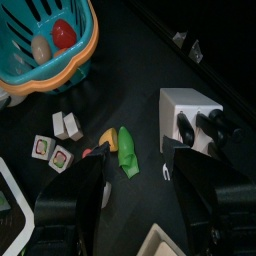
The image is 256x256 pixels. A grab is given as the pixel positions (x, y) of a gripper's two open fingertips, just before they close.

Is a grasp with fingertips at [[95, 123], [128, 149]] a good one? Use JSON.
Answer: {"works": false, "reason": "slips"}

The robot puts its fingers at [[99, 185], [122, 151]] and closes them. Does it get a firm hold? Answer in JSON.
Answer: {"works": false, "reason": "finger_hits_object"}

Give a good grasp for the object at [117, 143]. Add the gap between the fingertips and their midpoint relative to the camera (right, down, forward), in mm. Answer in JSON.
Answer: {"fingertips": [[115, 125], [116, 171]], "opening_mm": 78, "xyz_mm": [-27, 27, 351]}

